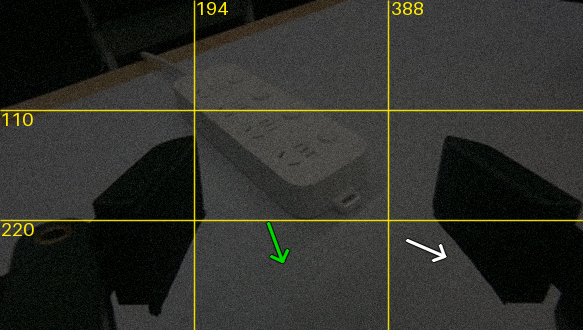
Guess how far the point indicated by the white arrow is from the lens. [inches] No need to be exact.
8 inches

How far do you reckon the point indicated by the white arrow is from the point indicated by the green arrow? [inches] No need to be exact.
4 inches

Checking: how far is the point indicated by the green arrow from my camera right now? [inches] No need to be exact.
8 inches

